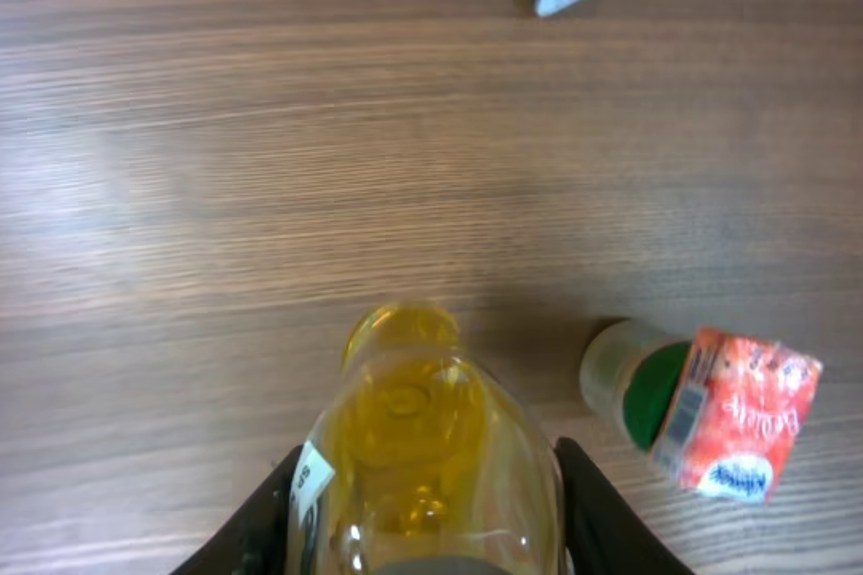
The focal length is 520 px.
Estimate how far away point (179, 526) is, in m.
0.314
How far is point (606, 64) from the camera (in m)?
0.310
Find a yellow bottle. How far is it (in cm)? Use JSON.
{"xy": [427, 486], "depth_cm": 6.6}
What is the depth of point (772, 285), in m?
0.349
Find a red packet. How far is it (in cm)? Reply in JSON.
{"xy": [747, 385], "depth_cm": 22.8}
